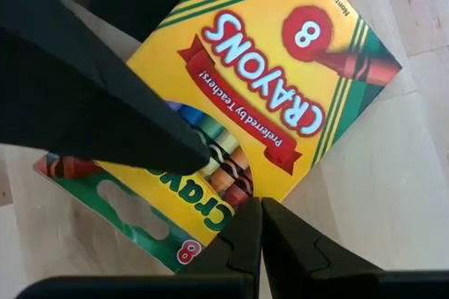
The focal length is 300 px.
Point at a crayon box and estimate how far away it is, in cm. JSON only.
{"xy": [268, 69], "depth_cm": 10.0}
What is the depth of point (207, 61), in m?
0.10
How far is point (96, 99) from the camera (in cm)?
5.7
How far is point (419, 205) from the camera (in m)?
0.11
